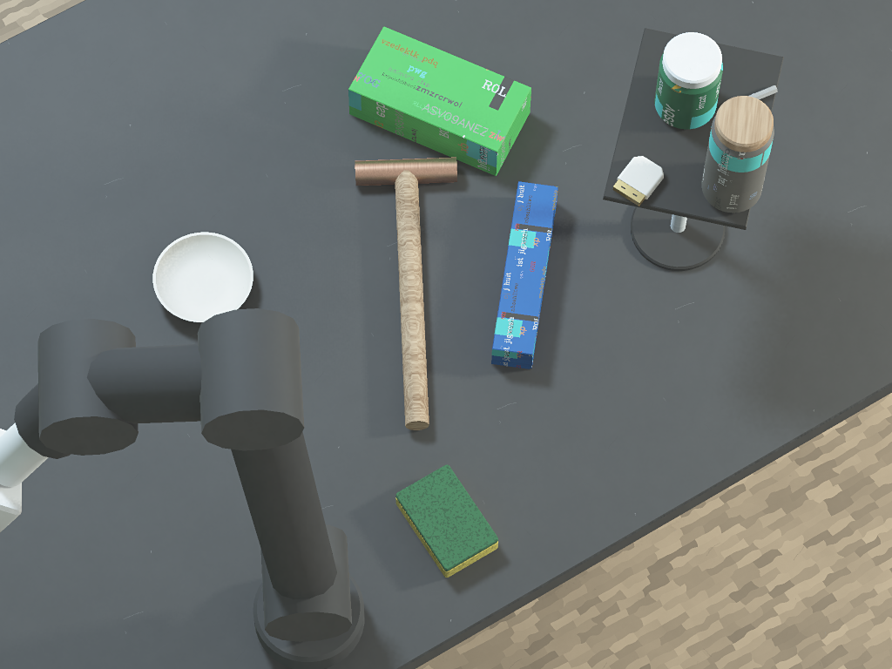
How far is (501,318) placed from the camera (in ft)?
10.574

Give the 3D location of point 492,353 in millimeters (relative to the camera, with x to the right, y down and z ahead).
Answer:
(49, 20, 3217)

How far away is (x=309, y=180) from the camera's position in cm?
333.4

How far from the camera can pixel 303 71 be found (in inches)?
133.52

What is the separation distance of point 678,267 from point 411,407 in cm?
33.3

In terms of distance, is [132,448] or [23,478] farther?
[132,448]

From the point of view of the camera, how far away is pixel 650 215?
3310 mm

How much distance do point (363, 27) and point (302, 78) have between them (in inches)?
3.69

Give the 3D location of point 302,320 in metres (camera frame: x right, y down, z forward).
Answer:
(-0.153, -0.014, 3.263)

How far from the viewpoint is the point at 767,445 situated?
3.206 meters

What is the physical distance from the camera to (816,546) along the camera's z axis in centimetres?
395.4

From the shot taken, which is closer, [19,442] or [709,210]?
[19,442]

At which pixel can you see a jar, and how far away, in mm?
[688,81], 3014 mm

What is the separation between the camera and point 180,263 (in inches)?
129.24

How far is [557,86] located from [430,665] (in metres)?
0.864

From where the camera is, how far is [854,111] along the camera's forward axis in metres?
3.375

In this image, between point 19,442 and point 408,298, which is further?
point 408,298

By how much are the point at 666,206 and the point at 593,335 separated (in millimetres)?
242
